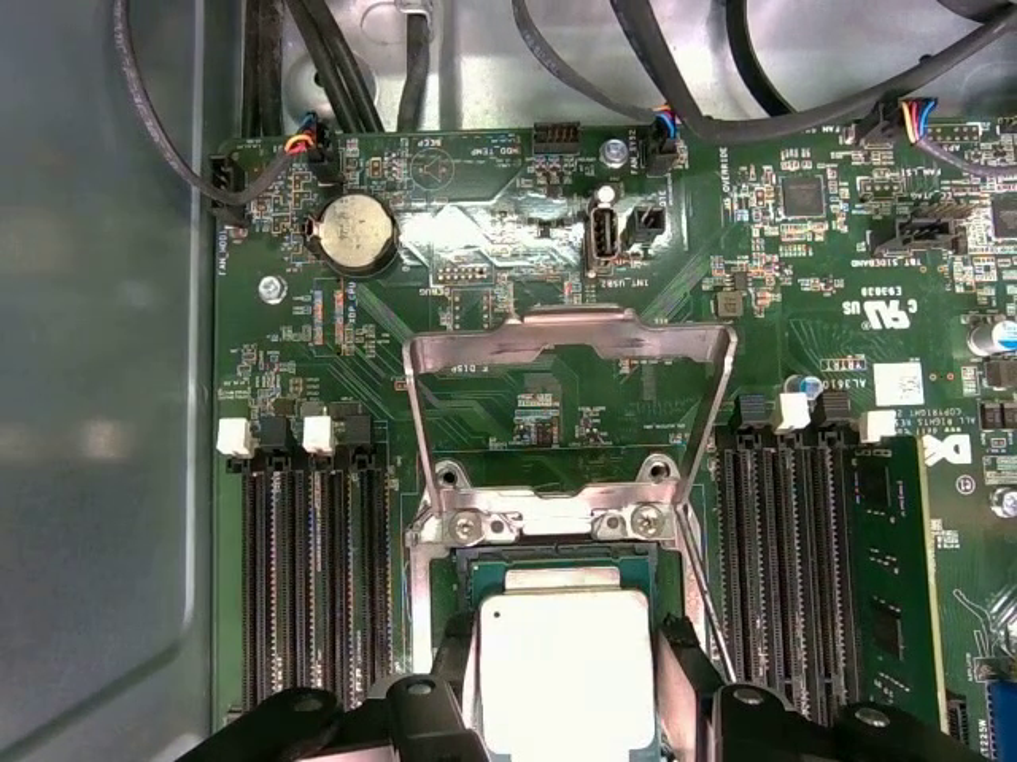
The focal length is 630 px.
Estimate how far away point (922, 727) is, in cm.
9.0
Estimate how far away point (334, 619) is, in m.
0.162
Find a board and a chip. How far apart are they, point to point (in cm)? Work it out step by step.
Board: pixel (779, 226), depth ≈ 17.3 cm
Chip: pixel (803, 191), depth ≈ 17.3 cm
Gap across the image ≈ 1.2 cm
Depth gap = 17.3 − 17.3 = 0.0 cm
Total distance = √(gap across the image² + depth gap²) = √(1.2² + 0.0²) = 1.2 cm
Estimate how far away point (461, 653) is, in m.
0.135
